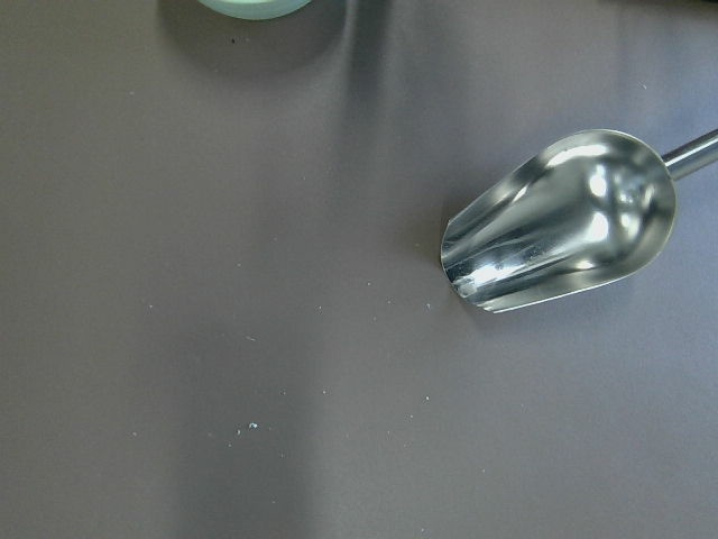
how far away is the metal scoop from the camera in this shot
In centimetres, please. 33.9
